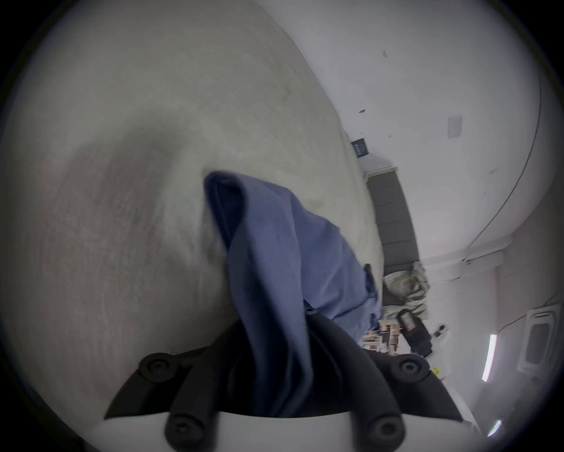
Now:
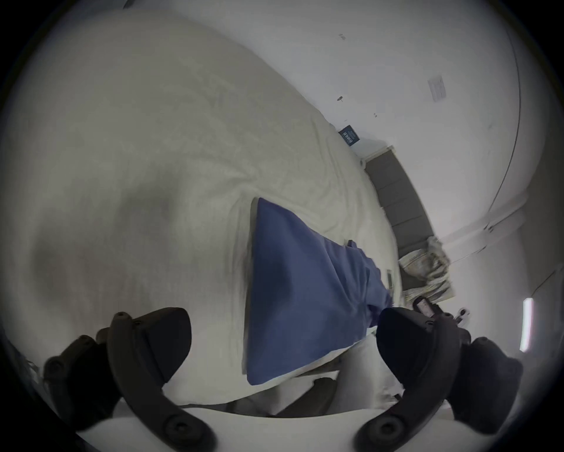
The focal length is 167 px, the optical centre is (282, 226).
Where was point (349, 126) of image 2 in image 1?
[362, 139]
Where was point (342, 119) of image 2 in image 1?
[358, 130]
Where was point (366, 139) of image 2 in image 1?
[374, 155]
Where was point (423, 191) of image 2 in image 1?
[414, 214]
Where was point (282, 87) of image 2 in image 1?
[317, 88]
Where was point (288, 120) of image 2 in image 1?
[327, 129]
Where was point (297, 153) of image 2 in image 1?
[335, 169]
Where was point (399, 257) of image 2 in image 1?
[384, 274]
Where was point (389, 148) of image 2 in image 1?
[394, 169]
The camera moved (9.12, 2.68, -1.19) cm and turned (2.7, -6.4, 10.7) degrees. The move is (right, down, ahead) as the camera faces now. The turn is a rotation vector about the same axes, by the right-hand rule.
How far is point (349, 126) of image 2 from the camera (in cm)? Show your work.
Match in image 1: (362, 139)
Lens distortion: too large to triangulate
Estimated depth ≈ 104.4 cm
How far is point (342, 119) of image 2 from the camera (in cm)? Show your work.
Match in image 1: (358, 130)
Lens distortion: too large to triangulate
Estimated depth ≈ 99.2 cm
